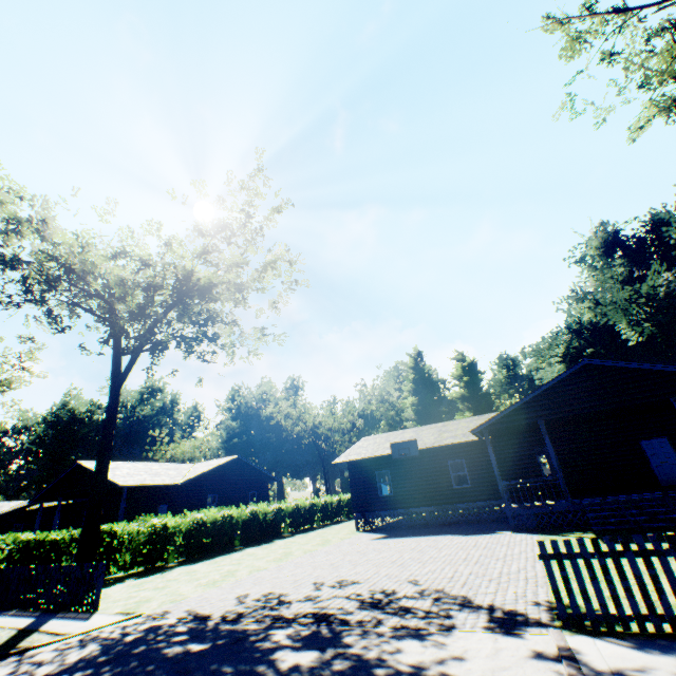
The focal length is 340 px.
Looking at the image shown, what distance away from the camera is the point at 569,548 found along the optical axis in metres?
5.57

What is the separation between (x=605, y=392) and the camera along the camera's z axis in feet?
49.4

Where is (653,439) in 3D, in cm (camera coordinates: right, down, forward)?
(1637, 529, 1755)

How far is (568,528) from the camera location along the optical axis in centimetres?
1417

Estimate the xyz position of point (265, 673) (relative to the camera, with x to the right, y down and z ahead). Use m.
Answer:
(-1.08, 5.03, 5.07)

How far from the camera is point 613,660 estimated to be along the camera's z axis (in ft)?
14.0

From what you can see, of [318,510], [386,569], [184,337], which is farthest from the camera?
[318,510]

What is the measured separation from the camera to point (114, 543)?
17000mm

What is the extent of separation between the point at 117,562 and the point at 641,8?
3184 cm

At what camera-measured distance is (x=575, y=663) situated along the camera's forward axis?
4.30m

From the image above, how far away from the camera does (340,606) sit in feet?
26.0

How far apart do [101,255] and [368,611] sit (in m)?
20.0

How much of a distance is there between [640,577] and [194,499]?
92.8 feet

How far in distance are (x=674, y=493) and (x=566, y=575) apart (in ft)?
39.5

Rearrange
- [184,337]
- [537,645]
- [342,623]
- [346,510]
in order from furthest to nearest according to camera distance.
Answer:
1. [346,510]
2. [184,337]
3. [342,623]
4. [537,645]

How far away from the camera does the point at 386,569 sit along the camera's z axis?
11000 millimetres

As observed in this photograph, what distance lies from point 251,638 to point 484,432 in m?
13.6

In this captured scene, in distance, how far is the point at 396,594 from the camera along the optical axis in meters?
8.35

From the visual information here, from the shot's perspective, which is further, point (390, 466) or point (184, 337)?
point (390, 466)

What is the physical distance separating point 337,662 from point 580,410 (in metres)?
15.0

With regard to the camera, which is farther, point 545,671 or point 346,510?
point 346,510

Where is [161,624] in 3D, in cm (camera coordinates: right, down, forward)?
(-425, 689, 812)

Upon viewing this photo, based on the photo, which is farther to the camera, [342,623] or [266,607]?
[266,607]
